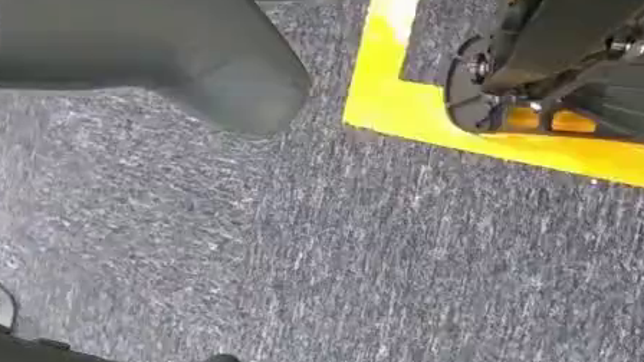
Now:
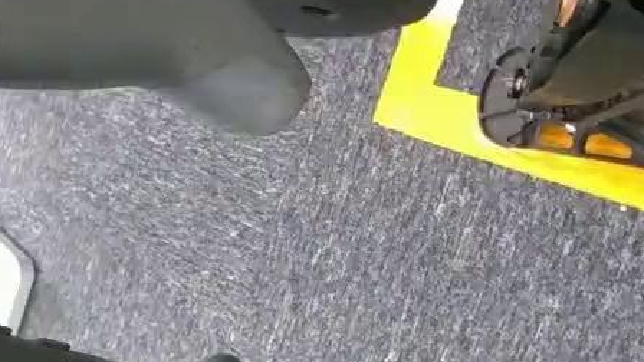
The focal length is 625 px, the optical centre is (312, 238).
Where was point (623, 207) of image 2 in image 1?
[593, 180]
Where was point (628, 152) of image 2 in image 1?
[593, 126]
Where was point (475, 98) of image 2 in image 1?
[440, 89]
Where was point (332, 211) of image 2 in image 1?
[310, 214]
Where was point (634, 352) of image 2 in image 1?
[619, 321]
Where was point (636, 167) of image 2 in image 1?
[601, 140]
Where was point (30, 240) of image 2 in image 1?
[6, 275]
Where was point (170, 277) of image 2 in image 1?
[153, 298]
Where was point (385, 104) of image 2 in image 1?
[353, 103]
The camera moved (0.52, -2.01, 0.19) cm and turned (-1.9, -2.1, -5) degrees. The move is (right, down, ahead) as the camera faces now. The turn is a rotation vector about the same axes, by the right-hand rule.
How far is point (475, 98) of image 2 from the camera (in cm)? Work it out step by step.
Same point in image 1: (440, 89)
Lens distortion: small
Without the rotation = (440, 89) rotated by (1.9, 2.1, 5) degrees = (479, 79)
Parallax in y = 79 - 98 = -19 px
Pixels from centre = 79 - 238 = -159 px
Depth = (focal length × move down - pixels from centre × move ahead) / parallax = (625 × (-2.01) - (-159) × 0.19) / (-19) = (-1256.25 - (-30.21)) / (-19) = -1226.04 / (-19) = 64.5 cm
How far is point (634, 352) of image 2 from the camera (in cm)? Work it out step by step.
Same point in image 1: (619, 321)
Lens distortion: small
Without the rotation = (619, 321) rotated by (1.9, 2.1, 5) degrees = (639, 329)
Parallax in y = 329 - 352 = -23 px
Pixels from centre = 329 - 238 = 91 px
Depth = (focal length × move down - pixels from centre × move ahead) / parallax = (625 × (-2.01) - 91 × 0.19) / (-23) = (-1256.25 - 17.29) / (-23) = -1273.54 / (-23) = 55.4 cm
